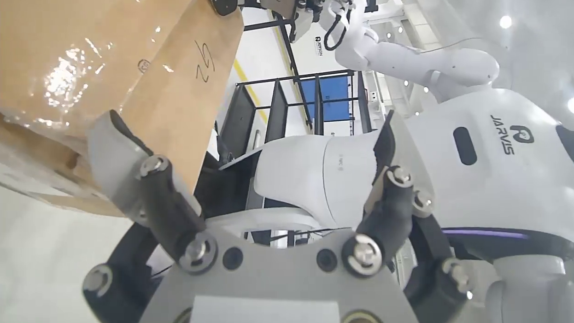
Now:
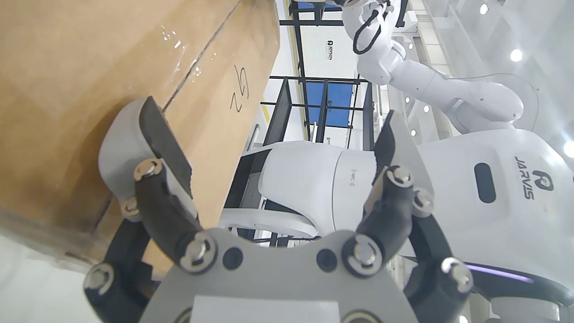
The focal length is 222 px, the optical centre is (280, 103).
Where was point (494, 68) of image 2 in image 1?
[485, 38]
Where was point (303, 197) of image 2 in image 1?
[297, 189]
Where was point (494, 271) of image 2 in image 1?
[487, 232]
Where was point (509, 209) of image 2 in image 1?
[491, 167]
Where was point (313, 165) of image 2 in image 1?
[303, 157]
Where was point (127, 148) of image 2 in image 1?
moved
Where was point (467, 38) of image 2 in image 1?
[454, 13]
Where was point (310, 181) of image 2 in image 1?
[301, 173]
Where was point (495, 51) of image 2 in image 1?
[484, 21]
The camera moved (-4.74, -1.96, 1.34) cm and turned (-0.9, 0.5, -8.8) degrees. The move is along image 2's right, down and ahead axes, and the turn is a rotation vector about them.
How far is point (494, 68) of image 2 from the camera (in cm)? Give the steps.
Same point in image 1: (485, 38)
Lens distortion: too large to triangulate
Estimated depth ≈ 344.8 cm
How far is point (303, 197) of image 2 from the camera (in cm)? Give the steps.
Same point in image 1: (297, 189)
Lens distortion: small
With the camera's turn undone = (297, 189) rotated by (0.9, -0.5, 8.8) degrees = (282, 186)
Parallax in x = 282 − 303 = -21 px
Pixels from centre = 282 − 280 = 2 px
Depth = (focal length × move right − pixels from centre × move ahead) ÷ parallax = (222 × (-4.74) − 2 × 1.34) ÷ (-21) = (-1052.28 − 2.68) ÷ (-21) = -1054.96 ÷ (-21) = 50.2 cm
